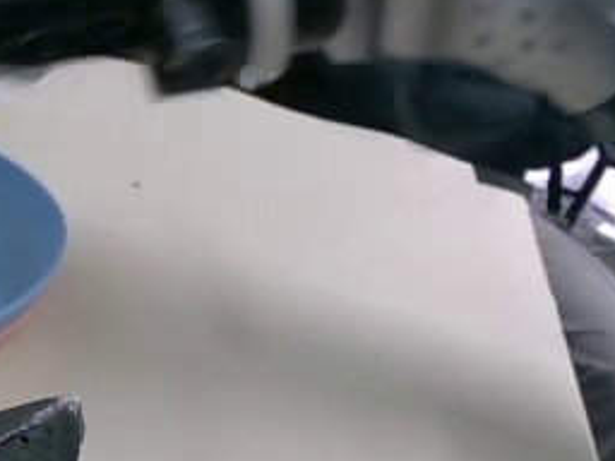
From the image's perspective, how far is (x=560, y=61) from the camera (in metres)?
0.36

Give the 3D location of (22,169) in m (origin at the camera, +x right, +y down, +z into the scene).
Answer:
(-0.128, -0.026, 0.427)

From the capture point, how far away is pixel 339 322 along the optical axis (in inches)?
17.56

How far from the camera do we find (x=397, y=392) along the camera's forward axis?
40.8 cm

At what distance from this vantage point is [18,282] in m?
0.38

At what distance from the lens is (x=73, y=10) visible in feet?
1.13

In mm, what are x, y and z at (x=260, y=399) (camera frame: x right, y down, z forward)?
(-20, 70, 379)

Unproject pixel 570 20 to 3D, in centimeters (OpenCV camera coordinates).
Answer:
(9.5, -7.6, 34.9)

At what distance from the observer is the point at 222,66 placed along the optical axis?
0.34m

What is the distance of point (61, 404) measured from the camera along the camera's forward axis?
0.326 ft

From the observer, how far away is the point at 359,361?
1.382 feet

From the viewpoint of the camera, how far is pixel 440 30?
361 mm
